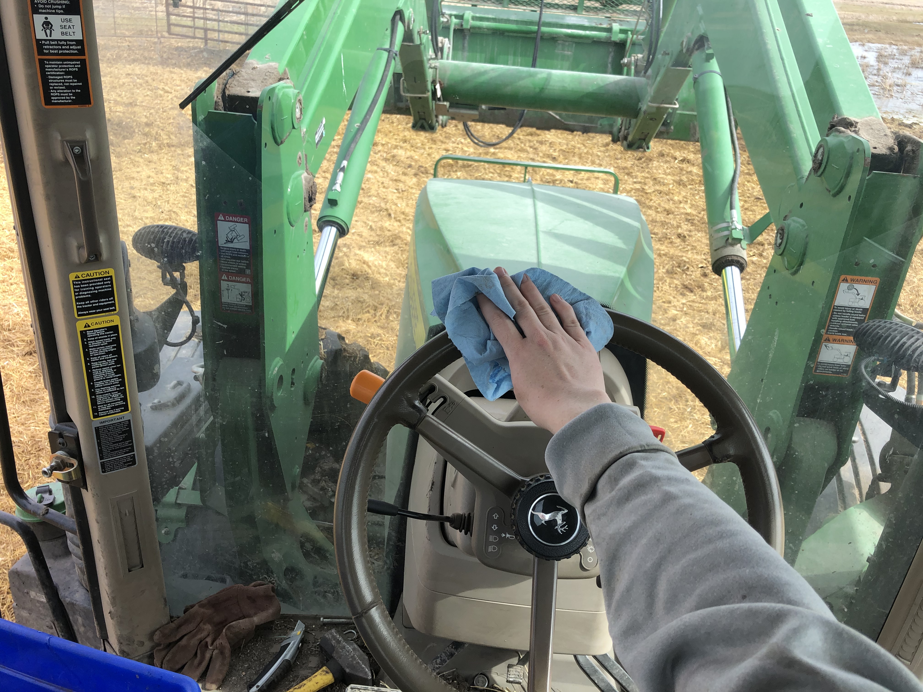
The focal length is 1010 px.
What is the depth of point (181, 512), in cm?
271.2
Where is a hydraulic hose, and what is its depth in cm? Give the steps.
Position in the image: (374, 100)
Endpoints: (337, 190), (401, 9)
Span in the image = sqrt((401 - 337)**2 + (190 - 9)**2) = 192 px
True span ~ 62.2 cm
Depth = focal length * true span / span in the image = 1010 * 62.2 / 192 = 327.2 cm
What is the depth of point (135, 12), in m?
2.154
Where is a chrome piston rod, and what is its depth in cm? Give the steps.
Position in the image: (734, 307)
Endpoints: (731, 266), (736, 354)
Span in the image = sqrt((736 - 731)**2 + (354 - 266)**2) = 88 px
True span ~ 25.9 cm
Depth = focal length * true span / span in the image = 1010 * 25.9 / 88 = 297.3 cm
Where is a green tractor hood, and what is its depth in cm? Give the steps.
Position in the image: (525, 243)
Endpoints: (411, 244), (649, 241)
Span in the image = sqrt((649 - 411)**2 + (244 - 241)**2) = 238 px
True span ~ 66.8 cm
Depth = focal length * true span / span in the image = 1010 * 66.8 / 238 = 283.5 cm
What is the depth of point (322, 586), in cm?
293.0
